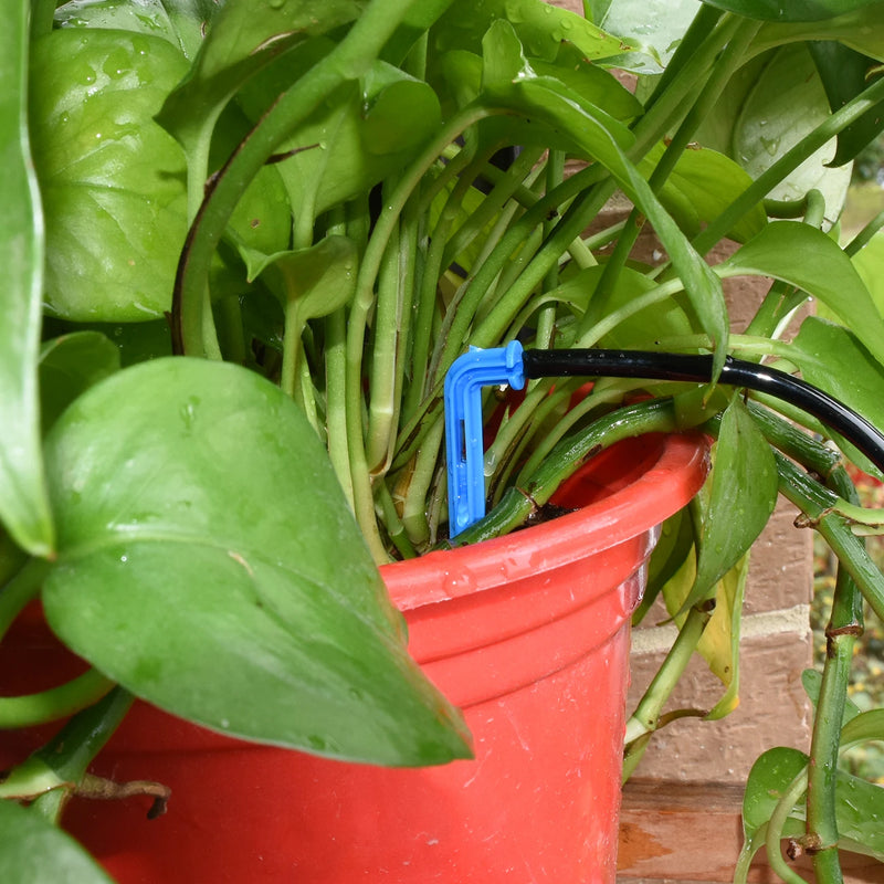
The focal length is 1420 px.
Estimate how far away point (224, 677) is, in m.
0.25
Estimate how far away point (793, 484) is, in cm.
42.7
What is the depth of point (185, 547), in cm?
26.9
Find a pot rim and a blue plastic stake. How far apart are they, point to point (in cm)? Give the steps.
Pot rim: pixel (557, 532), depth ≈ 34.4 cm
Blue plastic stake: pixel (470, 424), depth ≈ 39.6 cm
Offset in the image plane ≈ 3.3 cm
Depth offset = 39.6 - 34.4 = 5.2 cm
Distance = √(offset in the image plane² + depth offset²) = √(3.3² + 5.2²) = 6.2 cm
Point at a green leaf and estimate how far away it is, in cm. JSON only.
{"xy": [229, 570], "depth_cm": 26.7}
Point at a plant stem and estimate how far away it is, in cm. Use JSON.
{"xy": [569, 463], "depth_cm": 40.5}
